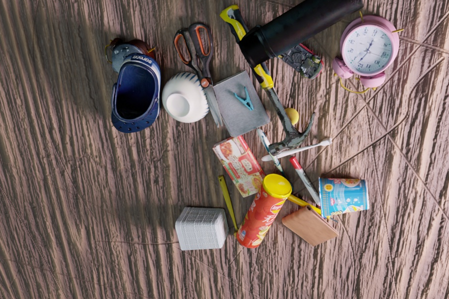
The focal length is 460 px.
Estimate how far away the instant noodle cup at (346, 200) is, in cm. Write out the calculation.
Edges: (320, 197), (368, 197)
Real size across the line of sight ≈ 11.3 cm
Apparent size = 368 - 320 = 48 px
Distance = focal length · real size / apparent size = 460 · 11.3 / 48 = 108.3 cm
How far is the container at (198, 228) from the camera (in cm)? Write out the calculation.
Edges: (175, 228), (228, 228)
Real size across the line of sight ≈ 13.8 cm
Apparent size = 228 - 175 = 53 px
Distance = focal length · real size / apparent size = 460 · 13.8 / 53 = 119.8 cm
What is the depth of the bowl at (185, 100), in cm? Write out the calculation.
Edges: (185, 71), (185, 123)
Real size across the line of sight ≈ 11.6 cm
Apparent size = 123 - 71 = 52 px
Distance = focal length · real size / apparent size = 460 · 11.6 / 52 = 102.6 cm
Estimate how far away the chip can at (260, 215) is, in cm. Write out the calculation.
Edges: (282, 176), (247, 247)
Real size across the line of sight ≈ 19.6 cm
Apparent size = √((282 - 247)² + (247 - 176)²) = 79 px
Distance = focal length · real size / apparent size = 460 · 19.6 / 79 = 114.1 cm
